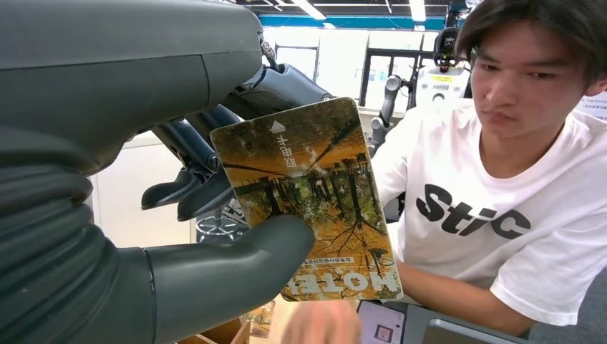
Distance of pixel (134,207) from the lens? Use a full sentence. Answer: The camera sees pixel (134,207) at a depth of 51.3 cm.
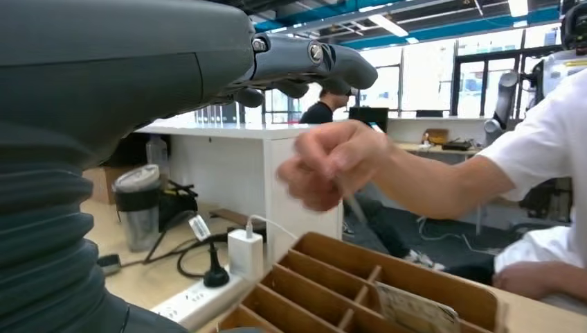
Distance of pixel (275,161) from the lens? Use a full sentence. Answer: The camera sees pixel (275,161) at a depth of 46.0 cm.
